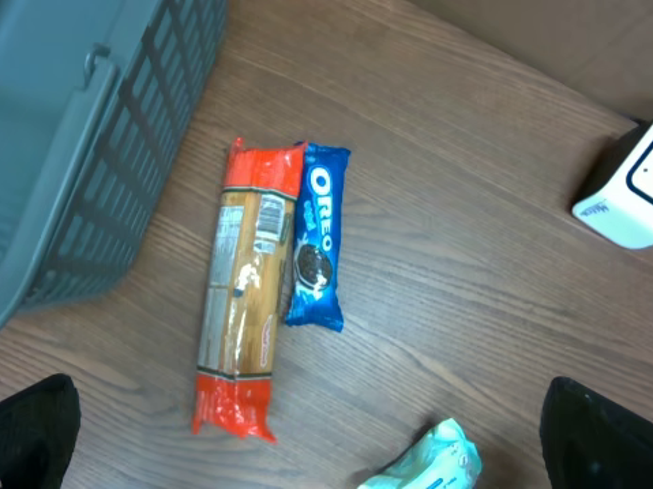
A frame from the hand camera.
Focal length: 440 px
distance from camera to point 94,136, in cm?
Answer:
It's about 21.0 centimetres away.
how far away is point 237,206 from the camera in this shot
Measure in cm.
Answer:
I'd say 43.7 centimetres.
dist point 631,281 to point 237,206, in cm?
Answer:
Roughly 45.5 centimetres in a straight line.
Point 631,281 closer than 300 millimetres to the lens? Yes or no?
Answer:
No.
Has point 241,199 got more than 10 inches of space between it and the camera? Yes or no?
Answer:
Yes.
